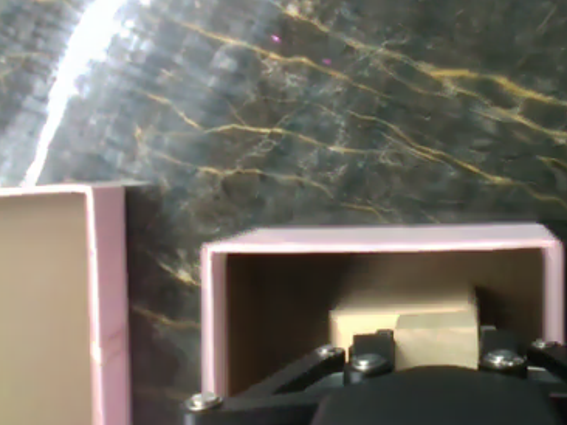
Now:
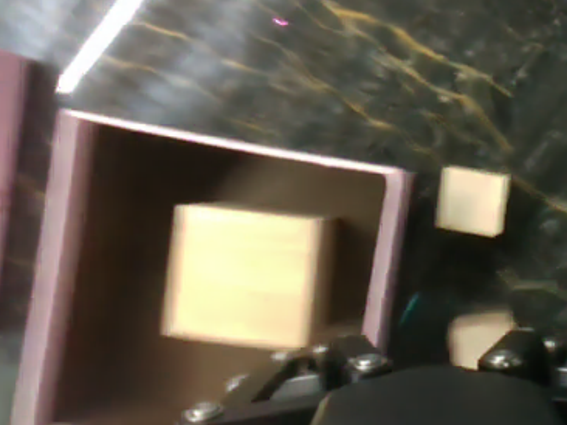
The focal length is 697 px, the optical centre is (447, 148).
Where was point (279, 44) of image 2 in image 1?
[380, 118]
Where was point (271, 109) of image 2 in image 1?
[386, 187]
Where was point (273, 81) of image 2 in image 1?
[382, 158]
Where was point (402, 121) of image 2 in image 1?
[521, 172]
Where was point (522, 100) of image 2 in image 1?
out of view
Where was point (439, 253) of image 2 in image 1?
out of view
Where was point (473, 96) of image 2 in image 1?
out of view
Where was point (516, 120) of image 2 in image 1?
out of view
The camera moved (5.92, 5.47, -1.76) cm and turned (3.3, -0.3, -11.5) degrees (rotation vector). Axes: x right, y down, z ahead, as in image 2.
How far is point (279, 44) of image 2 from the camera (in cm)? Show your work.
Same point in image 1: (380, 118)
Lens distortion: small
Without the rotation = (380, 118) rotated by (-3.3, 0.3, 11.5) degrees = (387, 146)
Shift in x = 387 - 279 = 108 px
Pixels from centre = 387 - 447 = -60 px
Depth = (focal length * move right - pixels from centre * move ahead) / shift = (697 * 5.92 - (-60) * (-1.76)) / 108 = (4126.24 - 105.6) / 108 = 4020.64 / 108 = 37.2 cm
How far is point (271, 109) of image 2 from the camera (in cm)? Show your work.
Same point in image 1: (386, 187)
Lens distortion: small
Without the rotation = (386, 187) rotated by (-3.3, 0.3, 11.5) degrees = (379, 214)
Shift in x = 379 - 271 = 108 px
Pixels from centre = 379 - 447 = -68 px
Depth = (focal length * move right - pixels from centre * move ahead) / shift = (697 * 5.92 - (-68) * (-1.76)) / 108 = (4126.24 - 119.68) / 108 = 4006.56 / 108 = 37.1 cm
